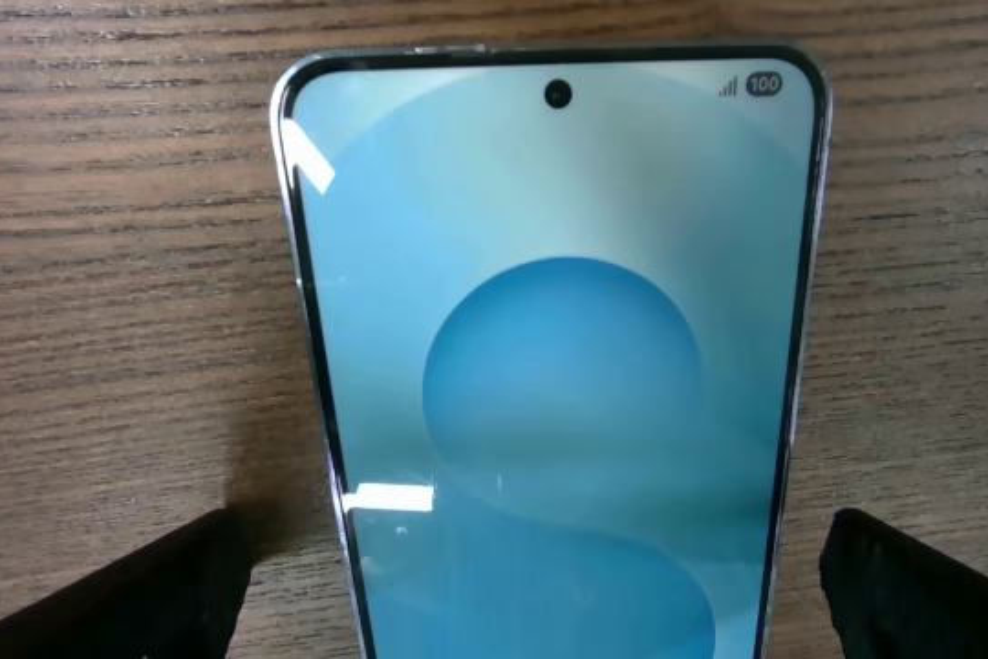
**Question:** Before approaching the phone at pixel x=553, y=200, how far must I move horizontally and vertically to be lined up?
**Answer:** 0.003 metres to the right, 0.052 metres up

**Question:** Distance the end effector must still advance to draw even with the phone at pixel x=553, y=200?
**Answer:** 0.012 metres

